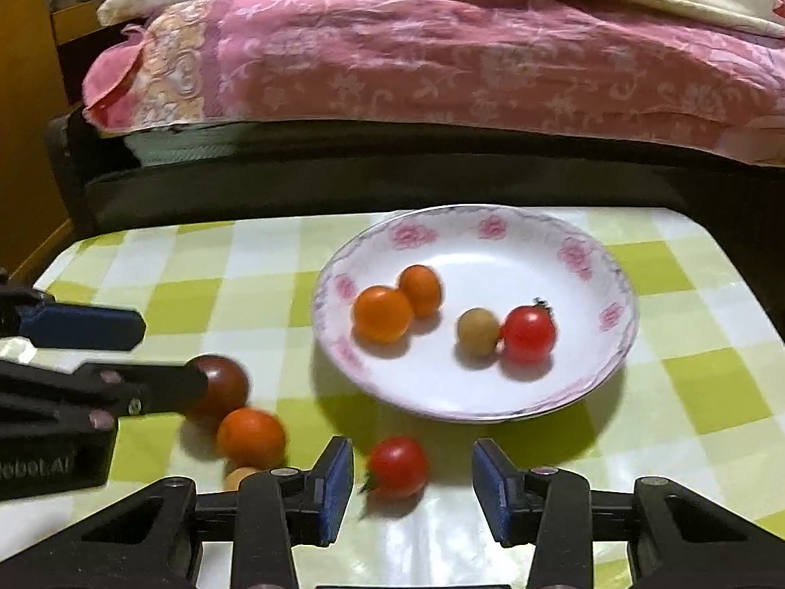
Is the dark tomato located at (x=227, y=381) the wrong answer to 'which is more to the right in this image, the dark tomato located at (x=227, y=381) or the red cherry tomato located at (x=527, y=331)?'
Yes.
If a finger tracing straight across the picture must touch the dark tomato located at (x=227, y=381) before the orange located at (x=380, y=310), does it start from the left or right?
Left.
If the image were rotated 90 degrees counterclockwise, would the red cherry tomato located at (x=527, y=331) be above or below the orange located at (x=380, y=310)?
Above.
